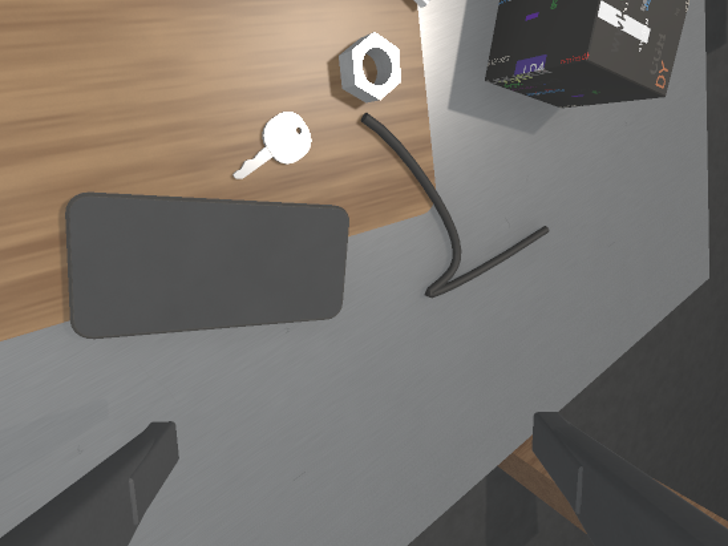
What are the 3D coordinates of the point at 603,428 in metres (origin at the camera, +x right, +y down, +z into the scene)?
(1.090, 0.711, 2.098)

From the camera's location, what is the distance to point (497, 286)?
387 mm

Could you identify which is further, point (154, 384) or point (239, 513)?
point (239, 513)

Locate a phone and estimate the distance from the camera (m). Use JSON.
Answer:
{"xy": [199, 263], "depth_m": 0.249}

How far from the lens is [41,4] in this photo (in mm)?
198

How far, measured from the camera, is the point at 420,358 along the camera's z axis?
1.182 ft

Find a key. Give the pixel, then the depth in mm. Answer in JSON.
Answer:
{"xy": [279, 142], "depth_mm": 262}

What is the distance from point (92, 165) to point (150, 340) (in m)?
0.098

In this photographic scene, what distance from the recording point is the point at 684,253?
0.532m

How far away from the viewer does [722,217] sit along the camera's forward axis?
2.220m

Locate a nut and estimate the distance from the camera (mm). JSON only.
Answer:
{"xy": [383, 64], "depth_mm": 279}

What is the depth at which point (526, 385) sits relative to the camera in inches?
17.22

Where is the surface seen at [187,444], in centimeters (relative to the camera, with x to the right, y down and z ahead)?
(-10.9, 10.6, 27.8)

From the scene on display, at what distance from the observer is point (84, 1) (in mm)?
206

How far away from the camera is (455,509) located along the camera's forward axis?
1685 millimetres

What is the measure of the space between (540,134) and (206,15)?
265 mm

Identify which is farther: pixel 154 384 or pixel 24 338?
pixel 154 384

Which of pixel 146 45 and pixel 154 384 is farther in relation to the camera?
pixel 154 384

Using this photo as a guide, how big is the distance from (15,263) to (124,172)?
0.067 meters

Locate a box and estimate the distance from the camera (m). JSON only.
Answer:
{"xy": [590, 27], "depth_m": 0.264}

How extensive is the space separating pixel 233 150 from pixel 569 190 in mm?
297
